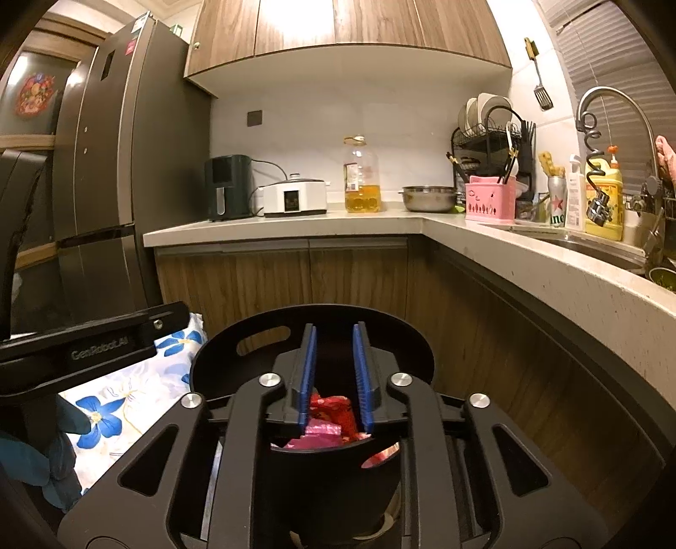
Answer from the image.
What is the true 3D distance from the L-shaped countertop @ [296, 230] to point [358, 78] in cm?
99.0

From where this photo was taken, how far away is the L-shaped countertop @ [296, 230] in cm?
74.2

Depth estimate for point [248, 236], please. Answer in cm.
75.5

What depth does the camera see the oil bottle @ [361, 178] at in cm?
102.4

